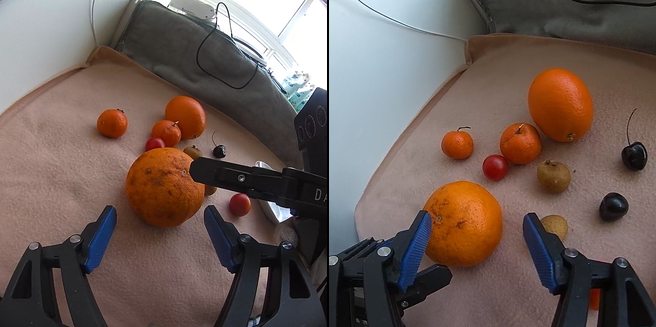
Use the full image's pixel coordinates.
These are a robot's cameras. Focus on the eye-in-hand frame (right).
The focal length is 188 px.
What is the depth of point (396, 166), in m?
0.286
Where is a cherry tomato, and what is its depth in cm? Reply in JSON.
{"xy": [495, 166], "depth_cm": 17.7}
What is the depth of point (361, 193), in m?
0.304
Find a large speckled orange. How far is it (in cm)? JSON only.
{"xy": [465, 223], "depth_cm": 12.4}
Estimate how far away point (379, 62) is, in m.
0.235
